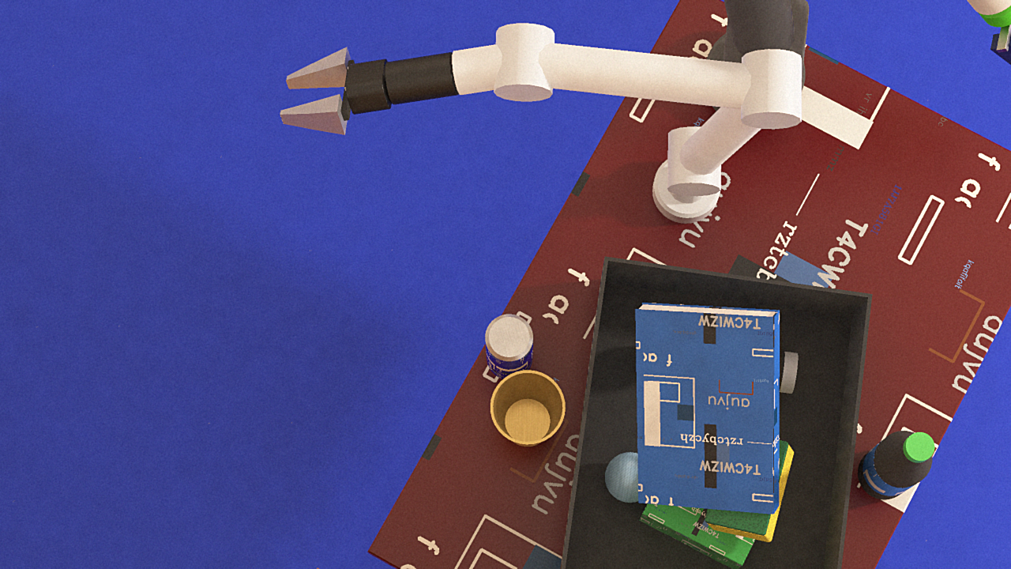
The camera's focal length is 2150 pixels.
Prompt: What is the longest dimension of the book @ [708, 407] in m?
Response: 0.22

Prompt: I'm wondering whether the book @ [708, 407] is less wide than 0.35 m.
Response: Yes

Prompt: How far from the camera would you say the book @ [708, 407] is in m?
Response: 2.31

